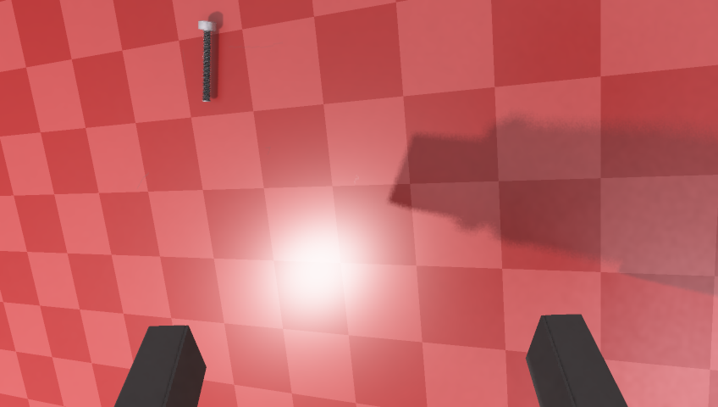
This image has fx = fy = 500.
I'm aiming for the bolt: left or right from here?
A) right
B) left
Answer: B
Looking at this frame, how far are the fingertips from pixel (505, 320)?
A) 24.9 centimetres
B) 5.7 centimetres
C) 15.3 centimetres
D) 9.3 centimetres
Answer: B
pointing line of jaws within 2 centimetres of pixel (519, 122)
A) Yes
B) No
Answer: B
Are my fingertips within 14 centimetres of pixel (277, 46)?
A) Yes
B) No
Answer: A
